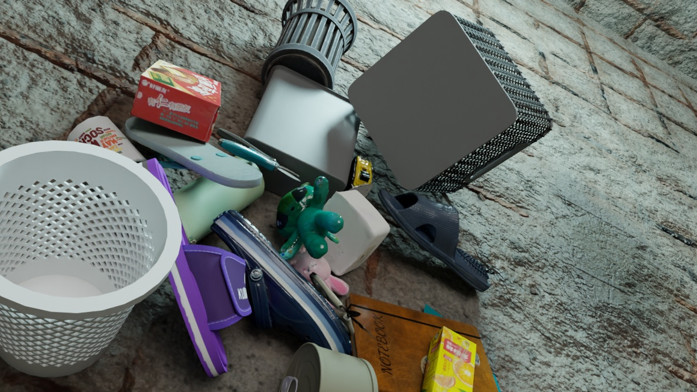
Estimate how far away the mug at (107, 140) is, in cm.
78.9
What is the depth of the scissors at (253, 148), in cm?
83.6
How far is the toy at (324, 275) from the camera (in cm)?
81.9
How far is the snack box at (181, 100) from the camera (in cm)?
85.4
